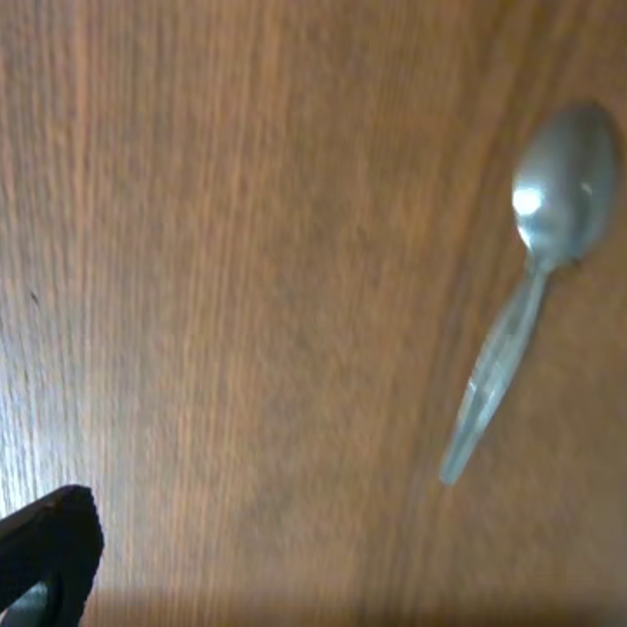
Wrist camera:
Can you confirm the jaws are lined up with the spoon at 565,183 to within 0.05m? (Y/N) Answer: N
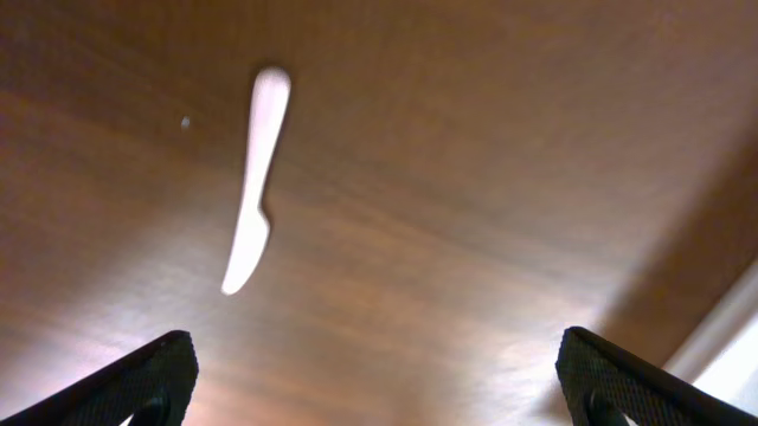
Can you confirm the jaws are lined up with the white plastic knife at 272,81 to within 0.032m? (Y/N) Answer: N
